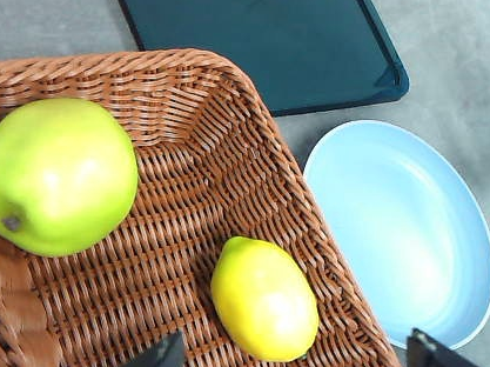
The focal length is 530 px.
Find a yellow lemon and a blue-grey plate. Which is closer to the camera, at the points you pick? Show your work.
Yellow lemon: at (264, 298), depth ~ 29.5 cm
Blue-grey plate: at (405, 228), depth ~ 46.8 cm
Depths: 29.5 < 46.8
Closer: yellow lemon
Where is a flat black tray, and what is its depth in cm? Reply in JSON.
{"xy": [252, 28], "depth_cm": 46.4}
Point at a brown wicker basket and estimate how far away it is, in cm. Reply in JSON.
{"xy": [205, 181], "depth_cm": 37.2}
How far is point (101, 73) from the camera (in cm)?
30.1
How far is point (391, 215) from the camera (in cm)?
46.5
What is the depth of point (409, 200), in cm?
48.3
